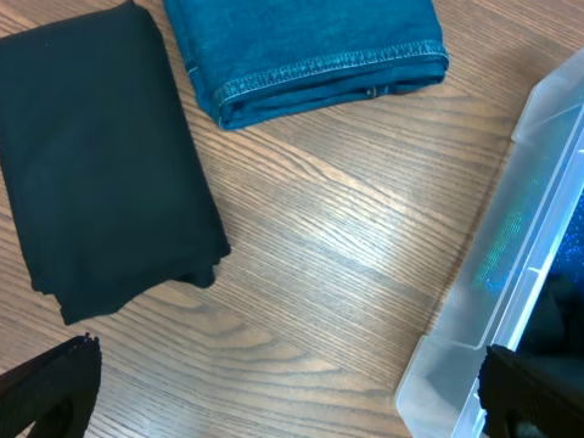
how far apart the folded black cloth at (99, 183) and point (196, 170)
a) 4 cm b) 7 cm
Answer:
b
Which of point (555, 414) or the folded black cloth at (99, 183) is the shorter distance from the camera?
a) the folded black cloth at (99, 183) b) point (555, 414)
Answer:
b
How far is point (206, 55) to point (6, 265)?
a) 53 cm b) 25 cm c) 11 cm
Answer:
b
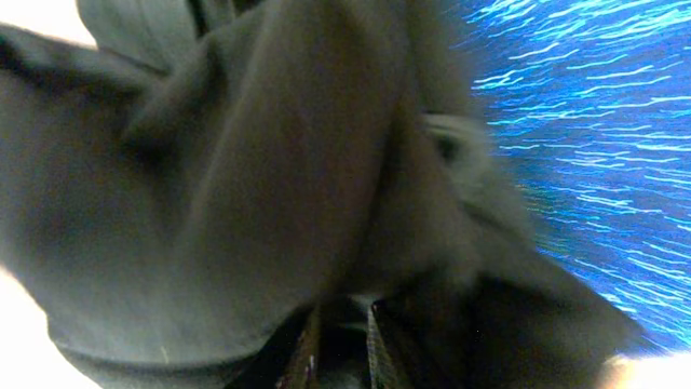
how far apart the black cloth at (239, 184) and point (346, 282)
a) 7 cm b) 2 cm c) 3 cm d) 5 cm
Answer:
d
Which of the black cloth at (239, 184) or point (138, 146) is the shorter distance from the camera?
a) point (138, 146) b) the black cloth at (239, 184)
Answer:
b
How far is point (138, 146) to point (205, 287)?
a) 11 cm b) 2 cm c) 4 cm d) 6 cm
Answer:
d
